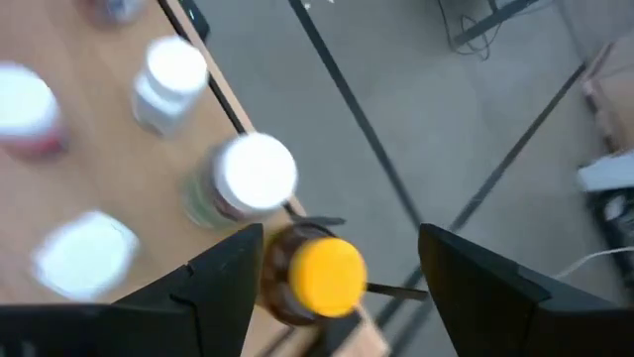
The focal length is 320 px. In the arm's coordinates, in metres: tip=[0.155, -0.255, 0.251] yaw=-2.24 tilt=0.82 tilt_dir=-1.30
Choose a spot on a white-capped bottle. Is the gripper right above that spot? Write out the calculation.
White-capped bottle: pixel (241, 183)
Going straight down, the gripper lands at: (196, 256)
Error right in the image ≈ -0.004 m
Error up in the image ≈ 0.039 m
Image right, in the arm's axes = (cos(yaw), sin(yaw)) = (cos(-2.24), sin(-2.24)) = (-0.620, -0.784)
Image up, in the arm's axes = (-sin(yaw), cos(yaw)) = (0.784, -0.620)
Move = error right * image right + error up * image up = -0.004 * (-0.620, -0.784) + 0.039 * (0.784, -0.620) = (0.033, -0.021) m
New position = tip + move = (0.155, -0.255) + (0.033, -0.021) = (0.188, -0.276) m
Length of the move = sqrt(0.033^2 + (-0.021)^2) = 0.039 m
Lined up (within 0.02 m)? 0.039 >= 0.02, so no
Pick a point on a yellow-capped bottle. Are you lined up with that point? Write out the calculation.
Yellow-capped bottle: pixel (313, 264)
Going straight down, the gripper lands at: (196, 256)
Error right in the image ≈ 0.037 m
Error up in the image ≈ -0.008 m
Image right, in the arm's axes = (cos(yaw), sin(yaw)) = (cos(-2.24), sin(-2.24)) = (-0.620, -0.784)
Image up, in the arm's axes = (-sin(yaw), cos(yaw)) = (0.784, -0.620)
Move = error right * image right + error up * image up = 0.037 * (-0.620, -0.784) + (-0.008) * (0.784, -0.620) = (-0.029, -0.024) m
New position = tip + move = (0.155, -0.255) + (-0.029, -0.024) = (0.126, -0.279) m
Length of the move = sqrt((-0.029)^2 + (-0.024)^2) = 0.038 m
Lined up (within 0.02 m)? 0.038 >= 0.02, so no
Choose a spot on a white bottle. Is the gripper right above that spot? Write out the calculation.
White bottle: pixel (170, 82)
Going straight down, the gripper lands at: (196, 256)
Error right in the image ≈ -0.048 m
Error up in the image ≈ 0.111 m
Image right, in the arm's axes = (cos(yaw), sin(yaw)) = (cos(-2.24), sin(-2.24)) = (-0.620, -0.784)
Image up, in the arm's axes = (-sin(yaw), cos(yaw)) = (0.784, -0.620)
Move = error right * image right + error up * image up = -0.048 * (-0.620, -0.784) + 0.111 * (0.784, -0.620) = (0.117, -0.031) m
New position = tip + move = (0.155, -0.255) + (0.117, -0.031) = (0.272, -0.286) m
Length of the move = sqrt(0.117^2 + (-0.031)^2) = 0.121 m
Lined up (within 0.02 m)? 0.121 >= 0.02, so no
